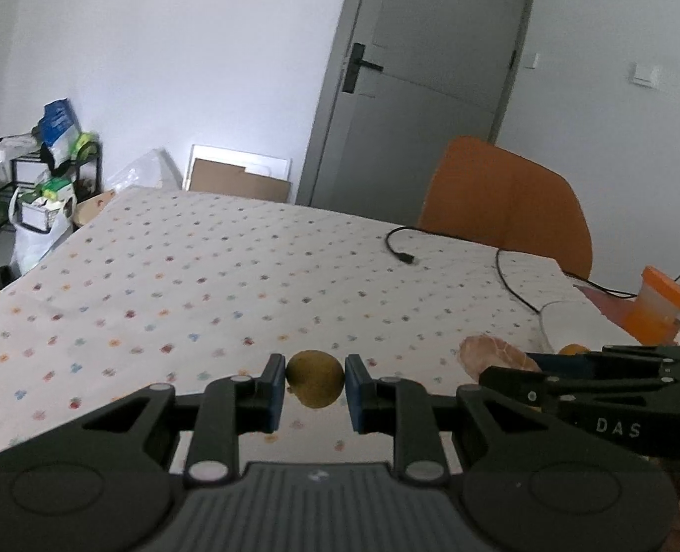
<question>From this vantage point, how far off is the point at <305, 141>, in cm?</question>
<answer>154.2 cm.</answer>
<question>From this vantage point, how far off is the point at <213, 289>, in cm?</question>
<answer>28.1 cm.</answer>
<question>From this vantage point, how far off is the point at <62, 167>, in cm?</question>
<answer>122.6 cm.</answer>
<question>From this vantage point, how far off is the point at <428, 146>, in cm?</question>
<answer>159.0 cm.</answer>
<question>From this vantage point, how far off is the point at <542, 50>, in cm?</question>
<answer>122.8 cm.</answer>
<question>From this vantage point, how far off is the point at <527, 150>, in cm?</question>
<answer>137.2 cm.</answer>
